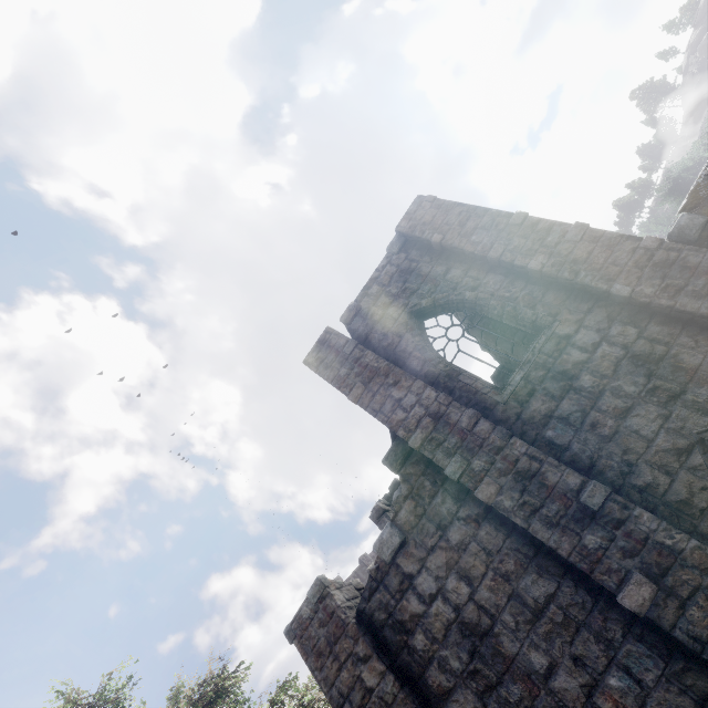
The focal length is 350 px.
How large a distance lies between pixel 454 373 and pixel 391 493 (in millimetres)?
11909

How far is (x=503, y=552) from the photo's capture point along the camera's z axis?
6324 mm

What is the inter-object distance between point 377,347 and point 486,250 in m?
3.56

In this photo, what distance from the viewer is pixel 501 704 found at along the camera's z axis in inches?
221

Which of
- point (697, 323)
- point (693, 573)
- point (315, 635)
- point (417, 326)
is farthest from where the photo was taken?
point (417, 326)

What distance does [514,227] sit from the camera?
840 cm

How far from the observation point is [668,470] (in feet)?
18.6

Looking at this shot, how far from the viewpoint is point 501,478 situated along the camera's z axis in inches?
255

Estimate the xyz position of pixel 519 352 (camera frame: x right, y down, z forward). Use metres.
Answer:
(5.91, -0.06, 12.66)

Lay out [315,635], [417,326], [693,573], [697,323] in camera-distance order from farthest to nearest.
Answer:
[417,326] > [315,635] > [697,323] > [693,573]

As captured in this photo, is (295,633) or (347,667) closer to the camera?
(347,667)

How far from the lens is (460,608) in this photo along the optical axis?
6328 mm

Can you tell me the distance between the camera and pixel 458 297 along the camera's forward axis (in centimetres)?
884

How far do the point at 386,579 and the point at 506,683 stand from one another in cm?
241

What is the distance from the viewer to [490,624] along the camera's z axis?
605 cm

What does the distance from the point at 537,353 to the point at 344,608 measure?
6504mm

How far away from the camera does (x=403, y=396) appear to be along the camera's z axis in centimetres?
810

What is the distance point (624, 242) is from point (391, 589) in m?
8.31

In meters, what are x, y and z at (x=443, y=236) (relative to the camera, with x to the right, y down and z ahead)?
(2.33, -3.08, 9.25)

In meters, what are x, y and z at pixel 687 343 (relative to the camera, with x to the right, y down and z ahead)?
(5.84, -0.18, 6.20)

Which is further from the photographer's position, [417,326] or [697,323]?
[417,326]

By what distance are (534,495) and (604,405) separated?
2.09 metres
